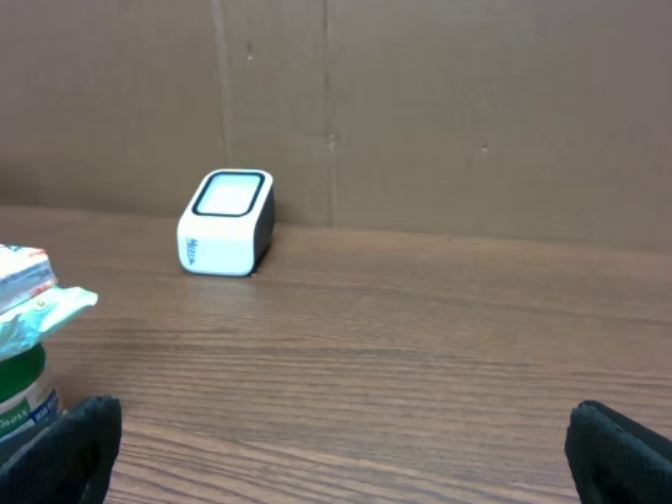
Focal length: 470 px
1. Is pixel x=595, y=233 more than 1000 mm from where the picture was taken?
No
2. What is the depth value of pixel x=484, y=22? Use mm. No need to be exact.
507 mm
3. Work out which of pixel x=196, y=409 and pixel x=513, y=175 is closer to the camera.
Pixel x=196, y=409
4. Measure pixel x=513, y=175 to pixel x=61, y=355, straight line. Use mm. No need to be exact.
516 mm
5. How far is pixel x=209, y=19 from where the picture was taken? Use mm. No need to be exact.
580 mm
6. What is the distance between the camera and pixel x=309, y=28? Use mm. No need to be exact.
556 mm
